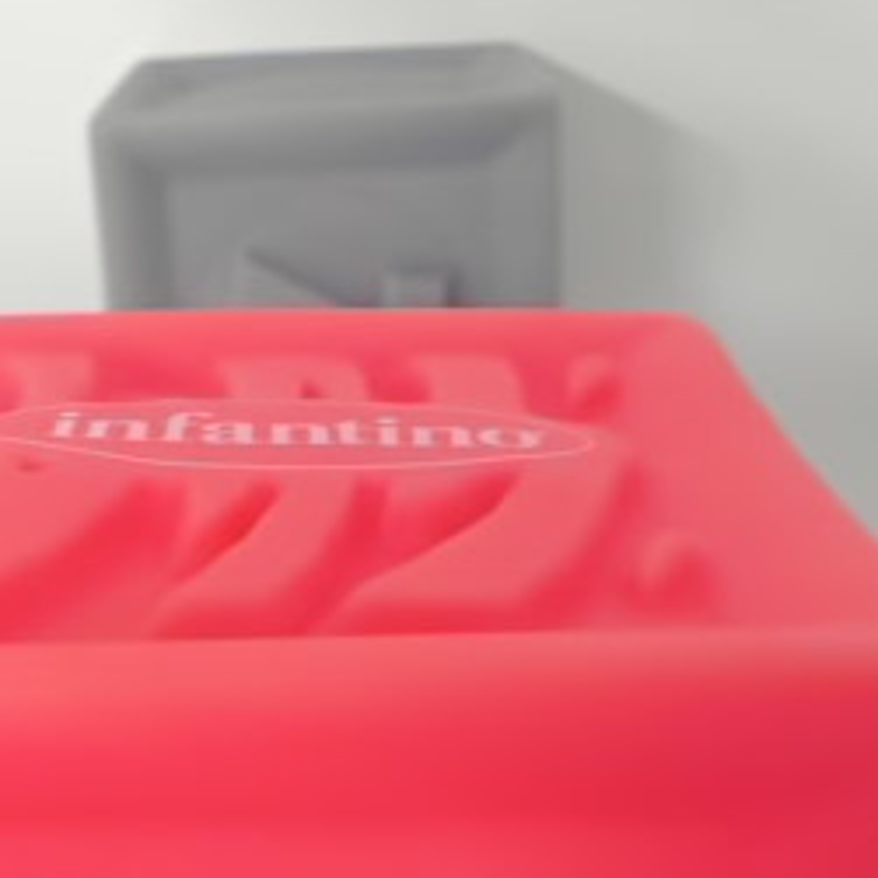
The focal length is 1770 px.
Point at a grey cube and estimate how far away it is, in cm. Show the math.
Location: (383, 176)
Endpoints: (96, 174), (557, 174)
Size in the image = 557 - 96 = 461 px
Physical size ≈ 5.3 cm
Distance from the camera = focal length × physical size / size in the image = 1770 × 5.3 / 461 = 20.3 cm
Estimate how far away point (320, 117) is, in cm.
20.2
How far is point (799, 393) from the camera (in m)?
0.263
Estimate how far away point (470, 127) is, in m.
0.201
